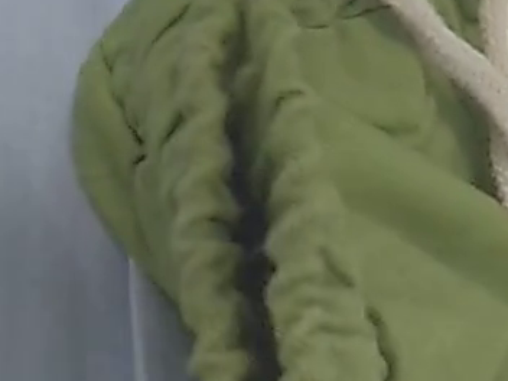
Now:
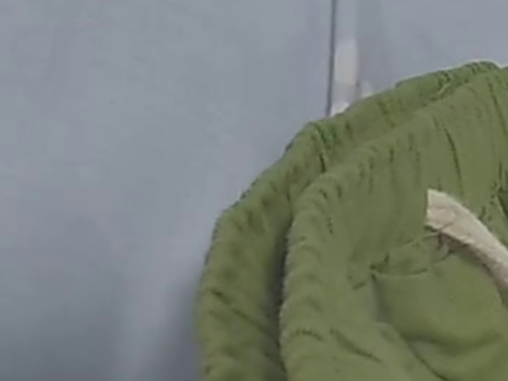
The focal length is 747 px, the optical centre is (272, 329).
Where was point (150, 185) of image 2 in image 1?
out of view
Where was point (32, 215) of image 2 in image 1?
out of view
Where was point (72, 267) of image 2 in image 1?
out of view
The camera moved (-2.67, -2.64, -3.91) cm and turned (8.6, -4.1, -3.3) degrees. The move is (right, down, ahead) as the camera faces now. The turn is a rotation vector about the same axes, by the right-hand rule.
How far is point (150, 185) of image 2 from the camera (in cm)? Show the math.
Match in image 1: out of view, so can't triangulate
Depth ~ 14.7 cm
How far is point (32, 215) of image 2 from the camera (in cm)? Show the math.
Match in image 1: out of view, so can't triangulate
Depth ~ 12.6 cm
